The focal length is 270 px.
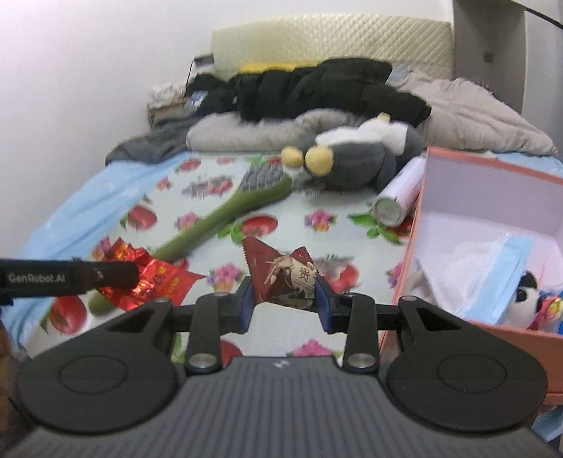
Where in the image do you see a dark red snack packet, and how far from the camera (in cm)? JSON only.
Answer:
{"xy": [281, 281], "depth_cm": 14.6}

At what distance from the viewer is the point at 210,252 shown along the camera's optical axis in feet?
1.421

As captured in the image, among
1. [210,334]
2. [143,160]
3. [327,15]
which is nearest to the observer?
[210,334]

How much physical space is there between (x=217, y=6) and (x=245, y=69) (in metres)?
0.671

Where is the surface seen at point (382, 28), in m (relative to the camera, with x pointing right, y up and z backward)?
(0.718, 1.409, -1.430)

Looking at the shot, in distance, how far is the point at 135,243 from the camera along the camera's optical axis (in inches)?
18.10

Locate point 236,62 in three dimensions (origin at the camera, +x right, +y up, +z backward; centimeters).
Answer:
(-34.8, 125.8, -176.5)

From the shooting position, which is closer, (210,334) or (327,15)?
(210,334)

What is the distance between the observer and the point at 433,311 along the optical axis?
8.4 cm

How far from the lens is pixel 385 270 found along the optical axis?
1.170 feet

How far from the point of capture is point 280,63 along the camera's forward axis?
1697mm

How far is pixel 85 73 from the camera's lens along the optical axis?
1.105 m

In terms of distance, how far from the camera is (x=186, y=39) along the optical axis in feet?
5.689

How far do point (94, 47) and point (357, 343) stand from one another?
1931 mm

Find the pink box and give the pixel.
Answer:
(407,269)

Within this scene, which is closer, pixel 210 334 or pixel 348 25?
pixel 210 334

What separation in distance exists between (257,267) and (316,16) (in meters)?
2.052

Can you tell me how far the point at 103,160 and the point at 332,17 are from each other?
1.833 m

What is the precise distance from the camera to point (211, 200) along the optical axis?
565 mm
